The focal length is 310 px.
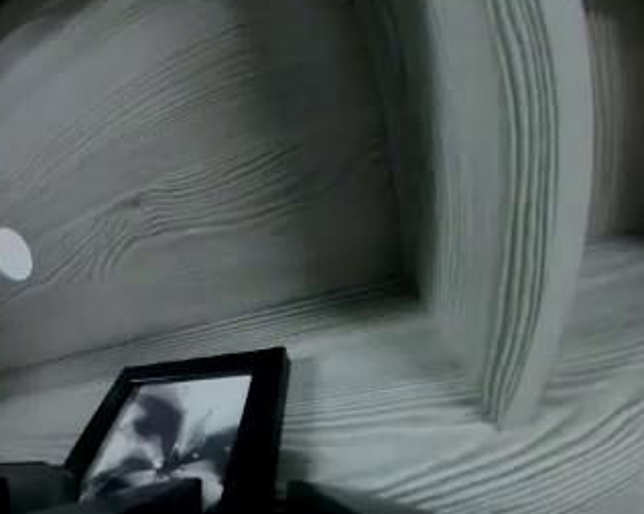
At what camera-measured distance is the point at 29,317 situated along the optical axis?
19.5 cm

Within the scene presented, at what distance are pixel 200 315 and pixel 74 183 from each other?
0.132m

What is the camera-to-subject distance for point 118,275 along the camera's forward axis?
19.6 cm

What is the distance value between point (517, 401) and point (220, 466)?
11.6 cm

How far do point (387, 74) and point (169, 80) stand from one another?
0.117 m

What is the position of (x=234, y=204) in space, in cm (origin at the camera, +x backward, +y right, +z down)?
(-19.0, -5.3, -3.4)

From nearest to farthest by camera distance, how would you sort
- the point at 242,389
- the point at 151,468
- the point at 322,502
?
the point at 322,502 < the point at 151,468 < the point at 242,389

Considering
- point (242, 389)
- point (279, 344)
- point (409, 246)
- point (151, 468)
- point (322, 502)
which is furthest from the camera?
point (409, 246)

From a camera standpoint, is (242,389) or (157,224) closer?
(242,389)

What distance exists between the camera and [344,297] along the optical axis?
0.210 m

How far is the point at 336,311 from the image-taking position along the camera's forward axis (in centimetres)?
19.7

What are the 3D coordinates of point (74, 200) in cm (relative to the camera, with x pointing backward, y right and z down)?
(-17.2, -16.5, -4.9)

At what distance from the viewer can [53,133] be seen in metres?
0.153

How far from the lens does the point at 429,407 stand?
120 millimetres

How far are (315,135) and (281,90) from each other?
0.103 ft

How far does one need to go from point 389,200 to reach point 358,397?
0.398 feet

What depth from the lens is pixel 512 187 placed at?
0.086 metres

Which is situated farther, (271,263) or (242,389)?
(271,263)

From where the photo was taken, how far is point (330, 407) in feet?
0.422

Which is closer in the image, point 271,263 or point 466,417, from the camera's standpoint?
point 466,417

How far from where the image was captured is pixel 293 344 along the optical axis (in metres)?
0.174

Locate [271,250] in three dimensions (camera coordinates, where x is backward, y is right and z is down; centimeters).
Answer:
(-20.4, -3.3, -0.5)

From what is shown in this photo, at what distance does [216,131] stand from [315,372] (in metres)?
0.147
